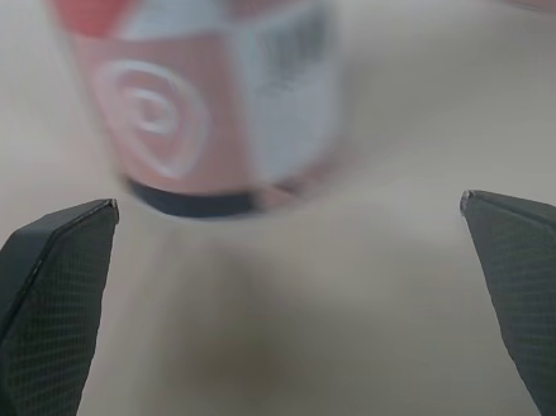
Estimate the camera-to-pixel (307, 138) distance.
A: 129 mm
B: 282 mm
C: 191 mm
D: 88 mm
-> A
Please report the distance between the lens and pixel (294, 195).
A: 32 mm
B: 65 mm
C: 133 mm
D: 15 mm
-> C
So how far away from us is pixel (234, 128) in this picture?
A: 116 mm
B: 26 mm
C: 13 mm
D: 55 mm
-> A
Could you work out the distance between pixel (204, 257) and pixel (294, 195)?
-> 30 mm
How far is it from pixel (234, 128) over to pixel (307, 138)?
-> 22 mm
